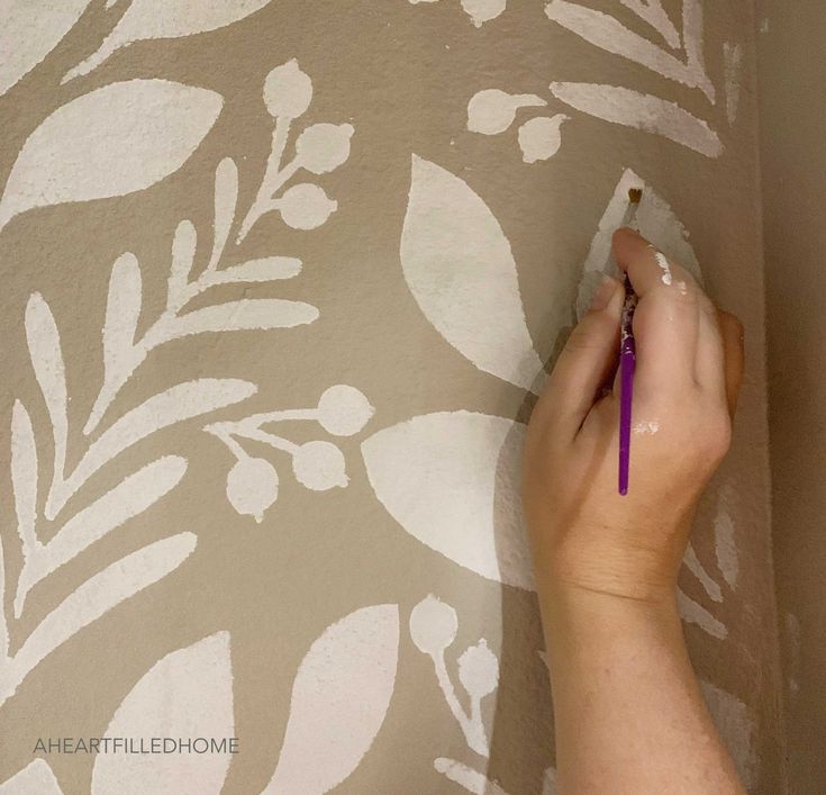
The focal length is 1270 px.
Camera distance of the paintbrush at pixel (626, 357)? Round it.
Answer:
around 64 cm
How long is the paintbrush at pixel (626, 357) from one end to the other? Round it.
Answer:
around 16 cm
